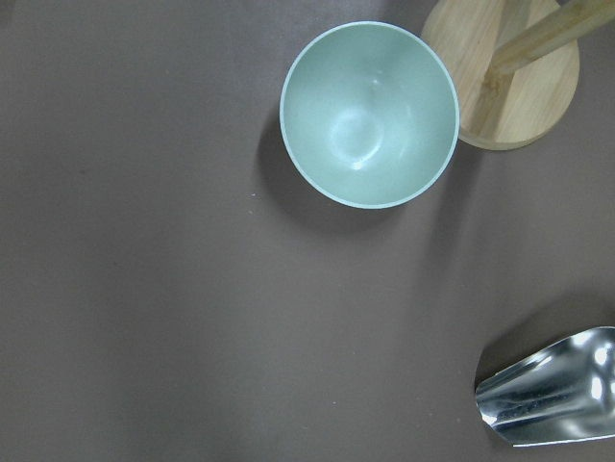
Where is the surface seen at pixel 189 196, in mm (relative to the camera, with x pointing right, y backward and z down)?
(-95, -356, -26)

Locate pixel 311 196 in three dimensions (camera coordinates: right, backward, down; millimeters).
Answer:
(3, -371, -27)

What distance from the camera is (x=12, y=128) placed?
33.5 centimetres

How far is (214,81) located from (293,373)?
248 millimetres

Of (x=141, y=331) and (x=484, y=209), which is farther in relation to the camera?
(x=484, y=209)

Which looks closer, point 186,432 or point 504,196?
point 186,432

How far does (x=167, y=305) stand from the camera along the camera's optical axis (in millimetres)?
356

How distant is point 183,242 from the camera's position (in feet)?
1.17

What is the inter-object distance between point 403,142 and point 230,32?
0.17 m

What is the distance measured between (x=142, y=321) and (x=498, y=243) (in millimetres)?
310

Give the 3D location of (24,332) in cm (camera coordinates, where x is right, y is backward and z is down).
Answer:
(-21.8, -34.0, 7.9)

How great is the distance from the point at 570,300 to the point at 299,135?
291 millimetres

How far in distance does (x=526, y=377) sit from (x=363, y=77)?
28.6 centimetres

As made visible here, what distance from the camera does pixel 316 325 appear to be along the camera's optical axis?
1.228 feet

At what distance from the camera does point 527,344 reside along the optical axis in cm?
40.2

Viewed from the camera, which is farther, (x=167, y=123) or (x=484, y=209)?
(x=484, y=209)

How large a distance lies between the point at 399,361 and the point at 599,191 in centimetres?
24.5

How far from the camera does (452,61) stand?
37.7 cm

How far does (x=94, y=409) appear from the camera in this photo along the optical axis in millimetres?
349

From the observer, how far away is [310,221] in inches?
14.62

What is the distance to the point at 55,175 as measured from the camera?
0.34m
